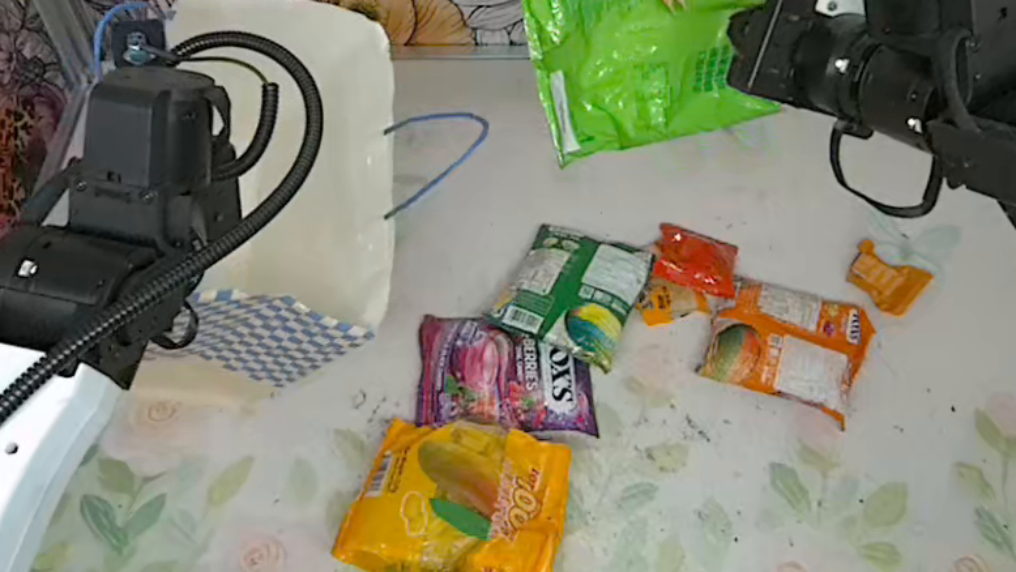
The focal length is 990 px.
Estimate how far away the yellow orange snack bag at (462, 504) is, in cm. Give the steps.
Edge pixels: (361, 479), (562, 530)
Physical size ≈ 17.5 cm
Apparent size = √((562 − 361)² + (530 − 479)²) = 207 px
Depth = focal length × physical size / apparent size = 990 × 17.5 / 207 = 83.7 cm
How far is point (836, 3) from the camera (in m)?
0.569
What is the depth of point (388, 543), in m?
0.796
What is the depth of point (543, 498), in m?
0.846
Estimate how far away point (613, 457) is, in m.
0.908
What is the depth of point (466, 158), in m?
0.723
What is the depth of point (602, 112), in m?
0.736
